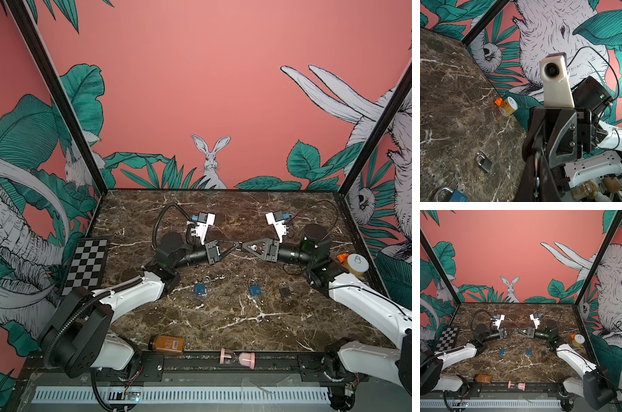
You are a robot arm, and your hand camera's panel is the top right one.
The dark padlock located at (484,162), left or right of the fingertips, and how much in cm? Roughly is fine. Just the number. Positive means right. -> -15
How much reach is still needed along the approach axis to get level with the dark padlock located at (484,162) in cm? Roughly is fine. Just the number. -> 16
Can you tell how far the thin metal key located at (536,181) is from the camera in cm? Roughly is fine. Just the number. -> 7
